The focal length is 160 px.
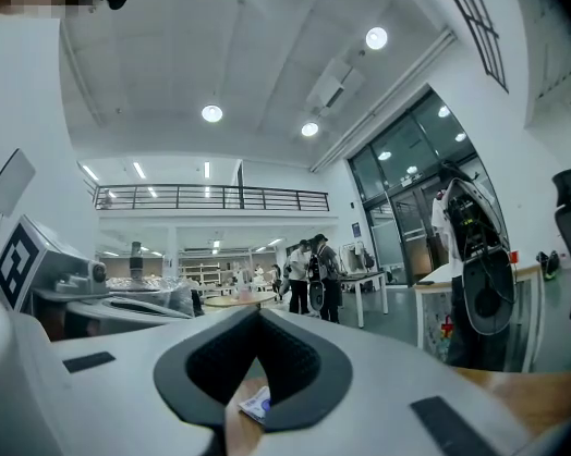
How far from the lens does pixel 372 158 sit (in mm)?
4753

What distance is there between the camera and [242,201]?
4775 mm

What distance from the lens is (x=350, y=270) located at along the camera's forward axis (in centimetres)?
471.6

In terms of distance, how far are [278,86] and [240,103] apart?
3.925 ft

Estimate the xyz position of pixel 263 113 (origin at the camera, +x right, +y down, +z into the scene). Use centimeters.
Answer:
(-60.3, -352.8, 443.0)

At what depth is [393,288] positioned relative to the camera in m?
4.009

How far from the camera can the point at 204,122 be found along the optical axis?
4210 mm

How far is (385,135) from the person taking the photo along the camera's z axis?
422.3 centimetres

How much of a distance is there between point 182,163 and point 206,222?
118.03 inches

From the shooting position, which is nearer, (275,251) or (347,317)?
(347,317)

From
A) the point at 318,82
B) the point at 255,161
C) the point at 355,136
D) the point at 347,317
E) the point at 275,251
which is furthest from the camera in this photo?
the point at 275,251

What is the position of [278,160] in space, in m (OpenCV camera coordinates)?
(-0.213, -2.353, 5.491)

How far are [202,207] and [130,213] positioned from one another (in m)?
1.929

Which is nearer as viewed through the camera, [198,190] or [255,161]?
[198,190]

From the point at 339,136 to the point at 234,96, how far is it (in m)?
3.435

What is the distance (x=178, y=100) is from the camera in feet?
10.726

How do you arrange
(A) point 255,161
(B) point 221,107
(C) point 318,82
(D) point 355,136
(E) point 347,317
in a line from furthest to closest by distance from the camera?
(A) point 255,161 > (D) point 355,136 > (B) point 221,107 > (C) point 318,82 > (E) point 347,317

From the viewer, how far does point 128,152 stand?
10.777 ft

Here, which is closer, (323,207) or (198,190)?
(198,190)

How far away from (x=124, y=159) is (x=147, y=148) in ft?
5.465

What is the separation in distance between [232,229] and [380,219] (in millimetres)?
4374

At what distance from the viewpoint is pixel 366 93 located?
3627mm

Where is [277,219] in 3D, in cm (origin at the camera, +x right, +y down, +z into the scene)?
(-23.7, -25.6, 481.3)
